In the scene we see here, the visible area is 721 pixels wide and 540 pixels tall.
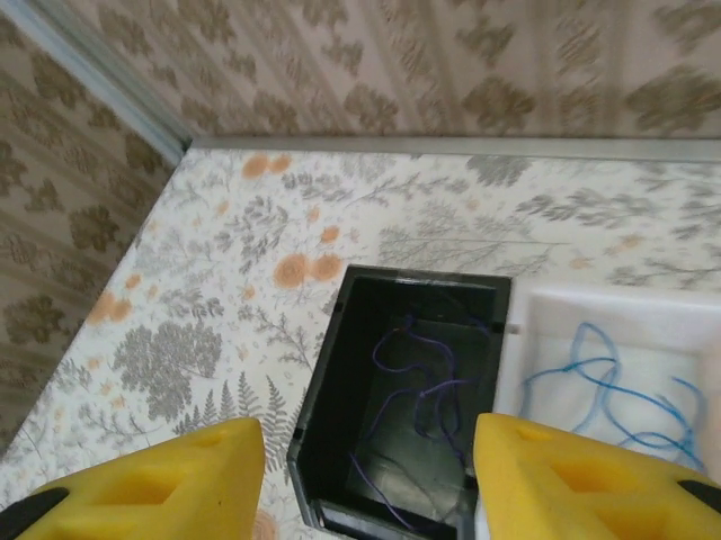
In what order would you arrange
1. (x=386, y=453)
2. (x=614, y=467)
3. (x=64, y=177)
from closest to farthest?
(x=614, y=467), (x=386, y=453), (x=64, y=177)

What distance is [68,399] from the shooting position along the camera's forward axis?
49.8 centimetres

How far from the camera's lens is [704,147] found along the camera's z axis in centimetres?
35.4

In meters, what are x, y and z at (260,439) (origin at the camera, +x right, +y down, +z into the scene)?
(-0.022, 0.036, 0.093)

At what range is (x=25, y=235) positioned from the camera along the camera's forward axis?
54.6 centimetres

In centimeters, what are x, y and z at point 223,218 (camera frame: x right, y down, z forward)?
(-17.1, -6.2, 53.7)

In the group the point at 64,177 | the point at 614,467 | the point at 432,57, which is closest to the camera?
the point at 614,467

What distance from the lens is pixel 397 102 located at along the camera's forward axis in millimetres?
467

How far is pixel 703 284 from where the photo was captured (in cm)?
30.2

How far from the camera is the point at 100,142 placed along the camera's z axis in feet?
1.986

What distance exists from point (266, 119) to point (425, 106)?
0.233 meters

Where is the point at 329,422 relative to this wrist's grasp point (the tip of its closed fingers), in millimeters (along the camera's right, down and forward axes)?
(-25, 70, 211)

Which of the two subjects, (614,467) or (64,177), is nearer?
(614,467)

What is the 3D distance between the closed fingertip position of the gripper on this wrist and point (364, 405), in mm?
266

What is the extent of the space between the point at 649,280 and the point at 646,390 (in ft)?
0.268

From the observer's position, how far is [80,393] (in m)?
0.495

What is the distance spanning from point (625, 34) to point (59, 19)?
23.61 inches

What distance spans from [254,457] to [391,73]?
1.379ft

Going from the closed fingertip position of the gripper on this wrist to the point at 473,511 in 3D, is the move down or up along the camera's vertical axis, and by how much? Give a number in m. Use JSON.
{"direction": "down", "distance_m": 0.090}

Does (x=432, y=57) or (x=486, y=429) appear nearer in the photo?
(x=486, y=429)

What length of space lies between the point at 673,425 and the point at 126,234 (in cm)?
68.9

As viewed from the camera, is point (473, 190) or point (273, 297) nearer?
point (473, 190)

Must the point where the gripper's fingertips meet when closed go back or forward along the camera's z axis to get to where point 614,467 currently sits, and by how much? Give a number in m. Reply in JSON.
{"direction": "back", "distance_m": 0.025}

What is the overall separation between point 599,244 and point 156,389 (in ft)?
1.445

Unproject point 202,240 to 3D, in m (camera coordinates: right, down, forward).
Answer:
(-0.197, -0.036, 0.535)

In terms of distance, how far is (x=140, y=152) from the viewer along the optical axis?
0.657 meters

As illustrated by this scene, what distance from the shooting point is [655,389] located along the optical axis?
0.283 metres
